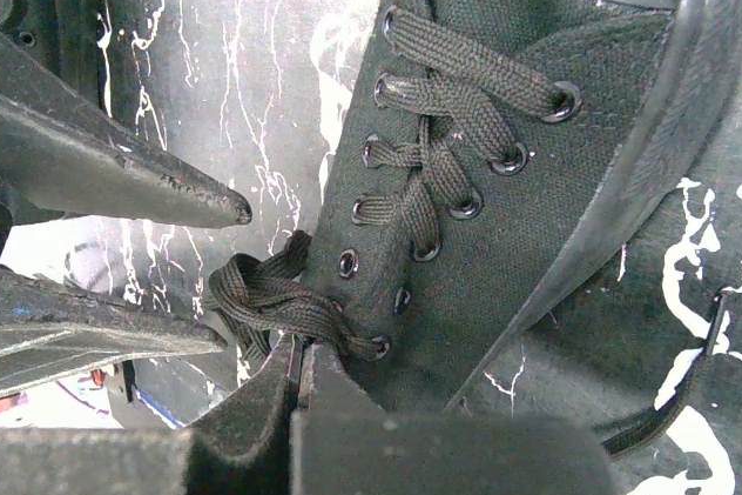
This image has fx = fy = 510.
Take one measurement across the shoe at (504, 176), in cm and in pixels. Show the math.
Actual size ≈ 8.7 cm
Edge pixels: (356, 84), (619, 248)
Apparent size = √((619 − 356)² + (248 − 84)²) = 310 px
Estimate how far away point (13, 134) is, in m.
0.123
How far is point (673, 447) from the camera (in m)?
0.154
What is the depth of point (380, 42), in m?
0.136
